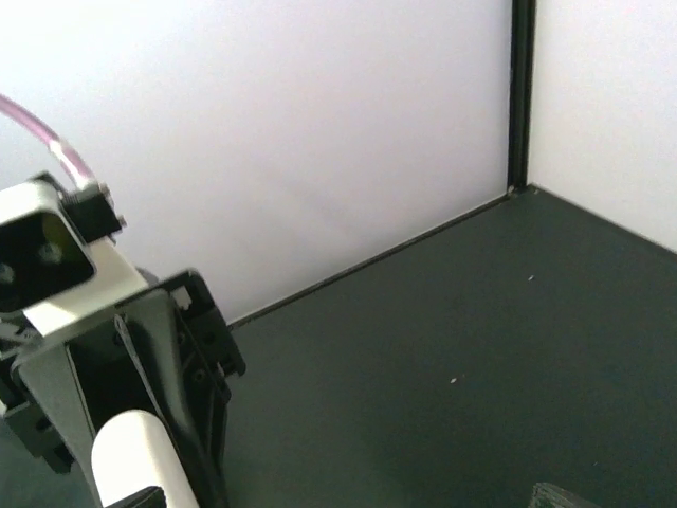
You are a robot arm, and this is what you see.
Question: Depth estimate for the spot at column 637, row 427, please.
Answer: approx. 49.1 centimetres

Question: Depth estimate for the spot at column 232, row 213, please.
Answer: approx. 72.7 centimetres

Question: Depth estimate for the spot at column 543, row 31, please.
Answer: approx. 75.3 centimetres

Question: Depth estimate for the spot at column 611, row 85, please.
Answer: approx. 68.3 centimetres

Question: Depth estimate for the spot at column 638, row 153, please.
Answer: approx. 69.3 centimetres

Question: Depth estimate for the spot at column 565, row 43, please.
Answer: approx. 72.5 centimetres

